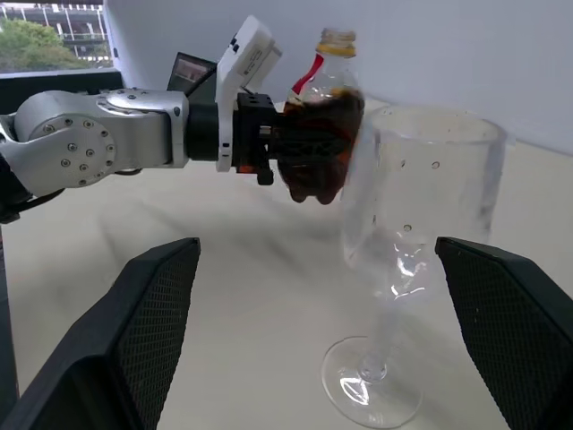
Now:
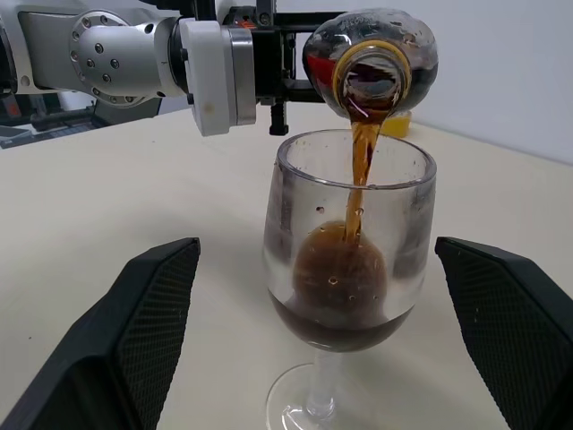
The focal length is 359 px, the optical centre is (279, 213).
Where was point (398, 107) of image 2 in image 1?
moved
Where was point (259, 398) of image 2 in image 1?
[312, 359]
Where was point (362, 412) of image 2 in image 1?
[417, 379]
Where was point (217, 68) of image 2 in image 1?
moved
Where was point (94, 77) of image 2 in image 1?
moved
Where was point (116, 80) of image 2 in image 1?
moved
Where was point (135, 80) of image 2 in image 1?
moved
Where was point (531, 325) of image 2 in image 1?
on the gripper
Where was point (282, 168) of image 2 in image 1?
moved
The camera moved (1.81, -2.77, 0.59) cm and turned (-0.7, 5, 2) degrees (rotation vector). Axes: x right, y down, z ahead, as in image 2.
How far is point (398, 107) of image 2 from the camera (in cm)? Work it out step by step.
Match in image 1: it moved, so can't triangulate
Estimated depth ~ 14.3 cm
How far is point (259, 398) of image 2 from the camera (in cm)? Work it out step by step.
Match in image 1: (312, 359)
Lens distortion: small
Without the rotation = (312, 359) rotated by (0.7, -5, -2) degrees = (285, 353)
Disparity in y = 353 - 398 = -45 px
Pixels from centre = 353 - 213 = 140 px
Depth = (focal length * move down - pixels from centre * move ahead) / disparity = (359 * (-2.77) - 140 * 0.59) / (-45) = (-994.43 - 82.6) / (-45) = -1077.03 / (-45) = 23.9 cm
